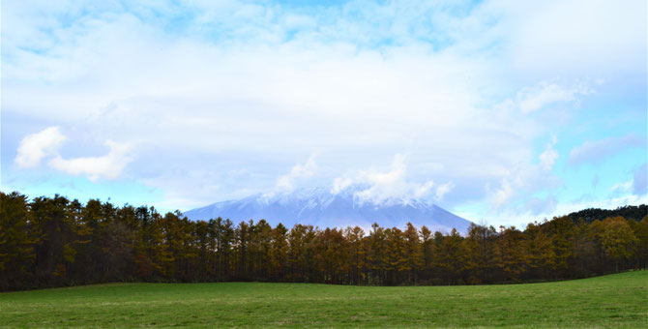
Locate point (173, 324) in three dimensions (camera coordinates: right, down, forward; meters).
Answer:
(-7.97, 8.48, 21.59)

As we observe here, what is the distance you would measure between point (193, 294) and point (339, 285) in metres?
32.5

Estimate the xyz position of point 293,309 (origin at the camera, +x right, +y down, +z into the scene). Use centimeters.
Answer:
(-203, 963, 2714)

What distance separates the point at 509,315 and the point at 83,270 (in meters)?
71.8

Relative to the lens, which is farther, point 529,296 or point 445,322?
point 529,296

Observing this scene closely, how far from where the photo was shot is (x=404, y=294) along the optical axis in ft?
130

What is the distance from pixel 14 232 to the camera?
57.4 meters

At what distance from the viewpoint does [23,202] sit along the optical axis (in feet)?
200

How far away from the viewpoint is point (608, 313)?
21.3 m

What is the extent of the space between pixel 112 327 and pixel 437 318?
55.9ft

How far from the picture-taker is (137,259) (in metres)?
77.8

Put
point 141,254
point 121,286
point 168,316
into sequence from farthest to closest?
point 141,254, point 121,286, point 168,316

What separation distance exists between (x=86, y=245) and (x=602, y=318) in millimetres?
76244

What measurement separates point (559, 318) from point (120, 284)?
68.4 m

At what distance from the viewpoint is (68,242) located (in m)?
68.1

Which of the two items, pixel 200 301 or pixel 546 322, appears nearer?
pixel 546 322

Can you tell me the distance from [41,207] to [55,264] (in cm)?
964

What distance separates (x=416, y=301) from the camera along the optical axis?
30734 mm

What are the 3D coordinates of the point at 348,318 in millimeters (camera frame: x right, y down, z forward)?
(1358, 8495, 22438)

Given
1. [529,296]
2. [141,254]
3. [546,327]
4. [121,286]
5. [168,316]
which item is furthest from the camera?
[141,254]

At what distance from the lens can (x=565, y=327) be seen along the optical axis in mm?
17641

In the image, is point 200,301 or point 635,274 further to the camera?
point 635,274

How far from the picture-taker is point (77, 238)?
69938mm
